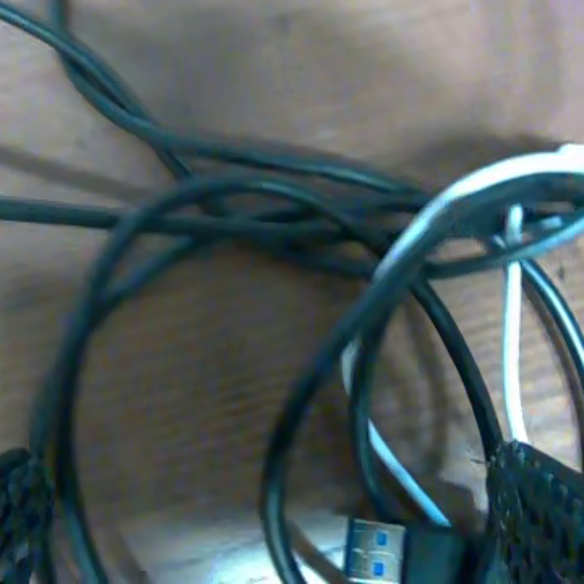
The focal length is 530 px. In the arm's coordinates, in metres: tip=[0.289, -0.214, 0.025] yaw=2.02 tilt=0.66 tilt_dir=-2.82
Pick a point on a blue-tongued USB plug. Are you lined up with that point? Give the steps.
Blue-tongued USB plug: at (385, 549)
Going straight down, the gripper lands at: (249, 457)
Error right in the image ≈ 0.030 m
Error up in the image ≈ -0.019 m
Image right, in the arm's axes = (cos(yaw), sin(yaw)) = (cos(2.02), sin(2.02)) = (-0.434, 0.901)
Image up, in the arm's axes = (-sin(yaw), cos(yaw)) = (-0.901, -0.434)
Move = error right × image right + error up × image up = 0.030 × (-0.434, 0.901) + (-0.019) × (-0.901, -0.434) = (0.004, 0.035) m
Goal = tip + move = (0.289, -0.214) + (0.004, 0.035) = (0.293, -0.179) m
Length of the move = √(0.004² + 0.035²) = 0.035 m
Lined up (within 0.02 m)? 0.035 ≥ 0.02, so no
